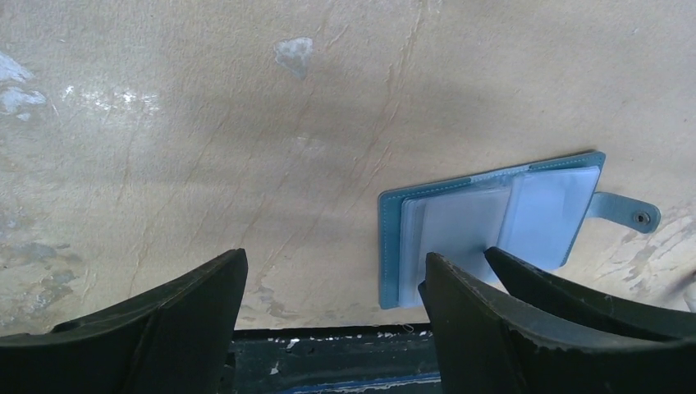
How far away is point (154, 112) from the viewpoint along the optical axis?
149 mm

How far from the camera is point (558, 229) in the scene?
251 mm

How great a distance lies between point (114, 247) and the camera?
0.582 ft

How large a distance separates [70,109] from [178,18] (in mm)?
57

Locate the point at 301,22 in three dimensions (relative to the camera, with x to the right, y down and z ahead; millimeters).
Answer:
(-22, -74, 146)

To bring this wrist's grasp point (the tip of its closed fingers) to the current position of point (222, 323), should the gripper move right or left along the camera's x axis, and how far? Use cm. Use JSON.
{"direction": "left", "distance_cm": 3.6}

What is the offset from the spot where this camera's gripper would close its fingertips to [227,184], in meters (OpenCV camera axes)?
(-0.055, -0.032, 0.028)

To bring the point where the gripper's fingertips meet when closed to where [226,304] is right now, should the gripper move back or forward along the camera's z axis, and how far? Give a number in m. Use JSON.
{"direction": "back", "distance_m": 0.026}

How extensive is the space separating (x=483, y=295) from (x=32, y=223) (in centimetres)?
19.4

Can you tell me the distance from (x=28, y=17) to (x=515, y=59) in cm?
20.7

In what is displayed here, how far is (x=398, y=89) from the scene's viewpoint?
17.5 cm

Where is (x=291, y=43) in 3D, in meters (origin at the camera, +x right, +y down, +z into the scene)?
(-0.026, -0.067, 0.150)

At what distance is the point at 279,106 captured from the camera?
0.533 ft

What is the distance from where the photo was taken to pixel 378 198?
0.679 feet

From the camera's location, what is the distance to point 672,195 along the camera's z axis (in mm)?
294

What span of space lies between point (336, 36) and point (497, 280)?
20.8cm

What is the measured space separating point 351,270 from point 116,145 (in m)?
0.15

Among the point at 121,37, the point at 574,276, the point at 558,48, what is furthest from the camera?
the point at 574,276

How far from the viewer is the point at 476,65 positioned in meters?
0.18

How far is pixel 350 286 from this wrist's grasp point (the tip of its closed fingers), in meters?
0.10

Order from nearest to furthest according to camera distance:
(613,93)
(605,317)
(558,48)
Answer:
(605,317)
(558,48)
(613,93)

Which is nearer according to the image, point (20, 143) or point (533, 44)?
point (20, 143)

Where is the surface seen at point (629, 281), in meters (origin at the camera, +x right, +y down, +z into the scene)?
(0.282, 0.084, 0.357)

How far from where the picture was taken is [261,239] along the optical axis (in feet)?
0.66

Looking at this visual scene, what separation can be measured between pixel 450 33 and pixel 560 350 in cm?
15.2

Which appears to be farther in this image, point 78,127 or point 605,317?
point 605,317

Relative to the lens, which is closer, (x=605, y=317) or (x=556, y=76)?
(x=605, y=317)
